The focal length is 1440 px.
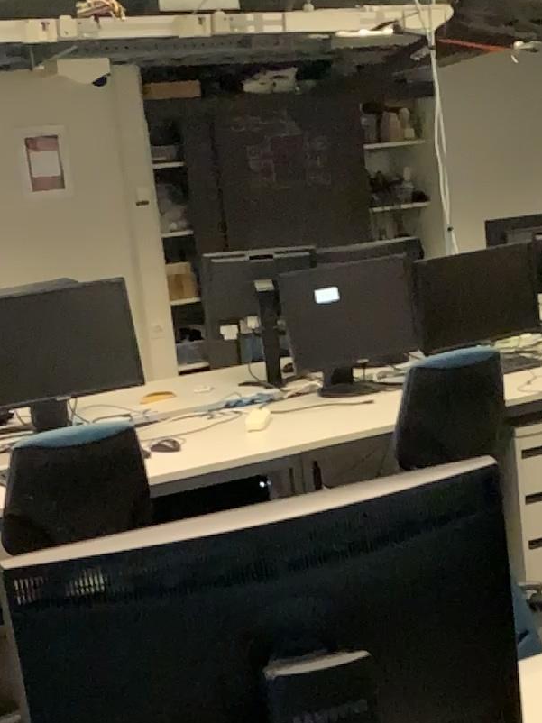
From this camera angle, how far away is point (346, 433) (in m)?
4.63

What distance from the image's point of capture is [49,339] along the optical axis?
4.60 meters

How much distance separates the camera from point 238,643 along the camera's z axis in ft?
4.79

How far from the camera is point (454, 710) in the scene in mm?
1582

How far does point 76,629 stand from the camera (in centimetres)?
141

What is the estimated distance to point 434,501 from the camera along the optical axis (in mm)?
1549

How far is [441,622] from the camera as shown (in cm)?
155
